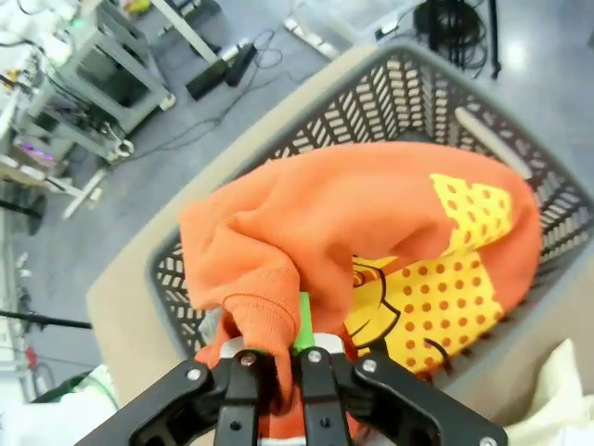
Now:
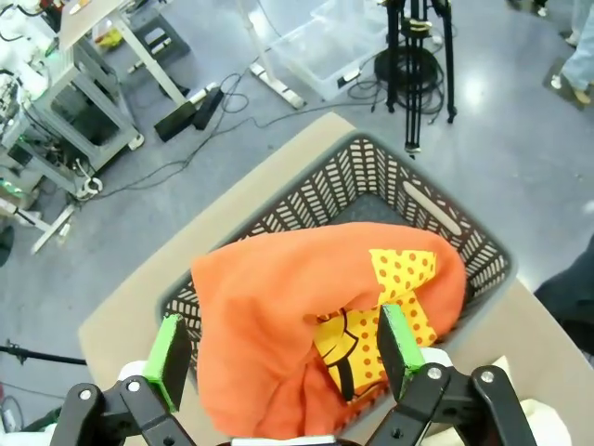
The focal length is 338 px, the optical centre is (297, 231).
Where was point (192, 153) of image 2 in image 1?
[225, 111]
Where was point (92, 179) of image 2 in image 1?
[123, 142]
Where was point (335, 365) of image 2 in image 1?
[367, 347]
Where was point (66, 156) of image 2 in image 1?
[96, 121]
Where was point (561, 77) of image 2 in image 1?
out of view
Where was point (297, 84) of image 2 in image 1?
[333, 37]
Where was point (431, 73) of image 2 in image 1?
[473, 27]
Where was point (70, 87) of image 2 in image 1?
[96, 52]
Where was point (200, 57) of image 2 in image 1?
[230, 15]
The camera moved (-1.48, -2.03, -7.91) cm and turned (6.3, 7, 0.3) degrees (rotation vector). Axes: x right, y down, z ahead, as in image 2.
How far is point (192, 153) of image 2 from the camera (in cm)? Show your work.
Match in image 1: (225, 111)
Lens distortion: too large to triangulate
Depth ≈ 175.8 cm
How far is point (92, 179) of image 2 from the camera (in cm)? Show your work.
Match in image 1: (123, 142)
Lens distortion: too large to triangulate
Depth ≈ 182.2 cm
